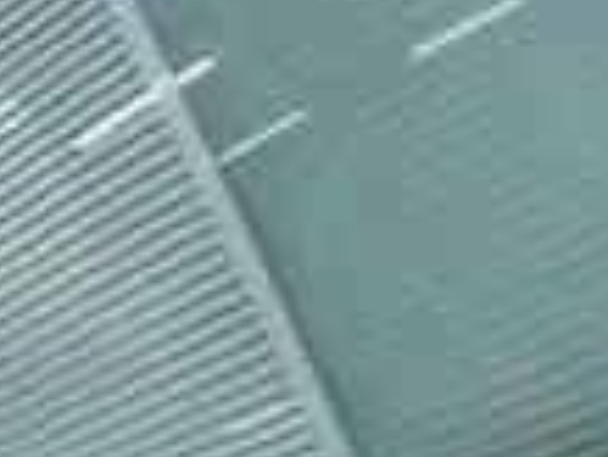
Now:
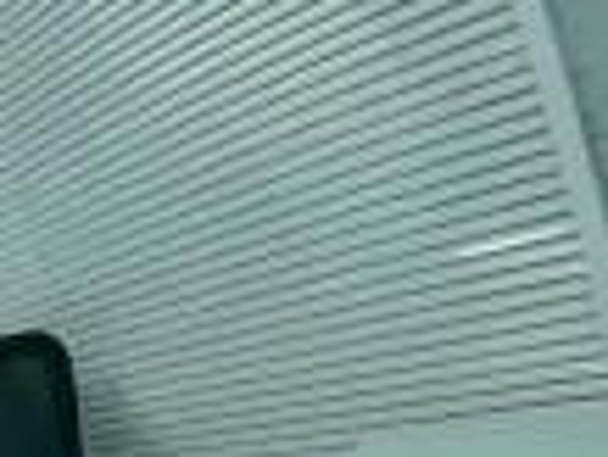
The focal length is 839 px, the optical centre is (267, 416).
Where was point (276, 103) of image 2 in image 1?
[11, 329]
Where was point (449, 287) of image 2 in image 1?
out of view
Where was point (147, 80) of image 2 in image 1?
out of view
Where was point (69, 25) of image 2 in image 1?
out of view
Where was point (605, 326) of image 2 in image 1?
out of view
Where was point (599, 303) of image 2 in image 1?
out of view
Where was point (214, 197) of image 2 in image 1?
out of view
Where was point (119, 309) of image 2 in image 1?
out of view
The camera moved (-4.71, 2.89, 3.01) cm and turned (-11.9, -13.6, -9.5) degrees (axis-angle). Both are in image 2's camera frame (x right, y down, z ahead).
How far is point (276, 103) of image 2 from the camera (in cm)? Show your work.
Match in image 1: (11, 329)
Lens distortion: too large to triangulate
Estimated depth ≈ 100.3 cm
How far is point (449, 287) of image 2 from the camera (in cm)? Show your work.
Match in image 1: out of view, so can't triangulate
Estimated depth ≈ 95.8 cm
